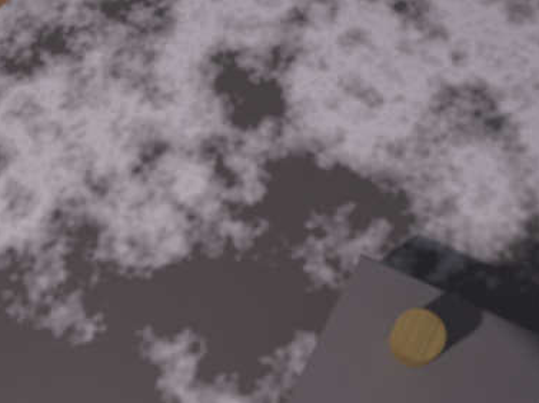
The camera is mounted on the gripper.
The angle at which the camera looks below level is 65°.
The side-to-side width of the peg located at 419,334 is 0.6 inches.
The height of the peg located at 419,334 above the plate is 0.6 inches.
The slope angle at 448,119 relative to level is 0°.
